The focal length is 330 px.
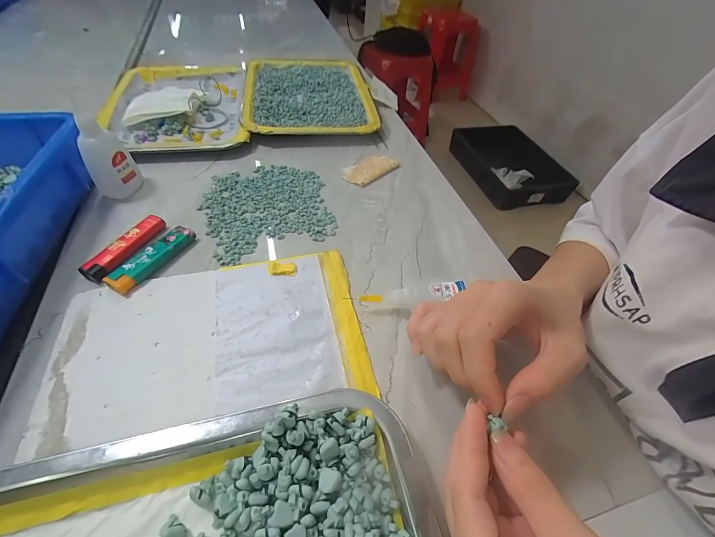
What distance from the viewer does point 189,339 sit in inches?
9.63

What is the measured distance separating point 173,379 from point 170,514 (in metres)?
0.078

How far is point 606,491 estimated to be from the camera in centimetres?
20.1

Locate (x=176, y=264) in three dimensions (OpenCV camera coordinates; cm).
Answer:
(-16.0, -0.3, 29.1)

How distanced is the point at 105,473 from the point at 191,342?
0.287ft

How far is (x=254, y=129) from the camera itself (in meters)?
0.422

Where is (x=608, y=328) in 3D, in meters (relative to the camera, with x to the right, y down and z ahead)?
(0.175, 0.042, 0.229)

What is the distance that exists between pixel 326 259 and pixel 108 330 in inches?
6.97

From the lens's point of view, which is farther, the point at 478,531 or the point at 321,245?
the point at 321,245

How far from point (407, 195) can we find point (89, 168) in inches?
13.20

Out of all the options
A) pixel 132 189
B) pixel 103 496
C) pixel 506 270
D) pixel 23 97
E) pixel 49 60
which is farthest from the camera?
pixel 49 60

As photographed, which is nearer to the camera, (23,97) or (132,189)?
(132,189)

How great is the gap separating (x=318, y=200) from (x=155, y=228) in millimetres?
163

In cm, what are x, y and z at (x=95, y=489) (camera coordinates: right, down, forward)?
(-14.3, 12.0, 17.8)

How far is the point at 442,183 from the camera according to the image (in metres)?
0.410

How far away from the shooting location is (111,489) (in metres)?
0.180

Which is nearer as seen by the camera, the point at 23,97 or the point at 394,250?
the point at 394,250

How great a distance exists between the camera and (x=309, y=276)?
290 mm

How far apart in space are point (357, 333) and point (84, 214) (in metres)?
0.305

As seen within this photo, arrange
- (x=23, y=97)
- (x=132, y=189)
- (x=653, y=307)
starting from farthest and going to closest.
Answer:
(x=23, y=97)
(x=132, y=189)
(x=653, y=307)

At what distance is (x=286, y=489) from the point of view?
0.566 feet

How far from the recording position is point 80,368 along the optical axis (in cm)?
22.7

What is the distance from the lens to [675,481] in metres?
0.185
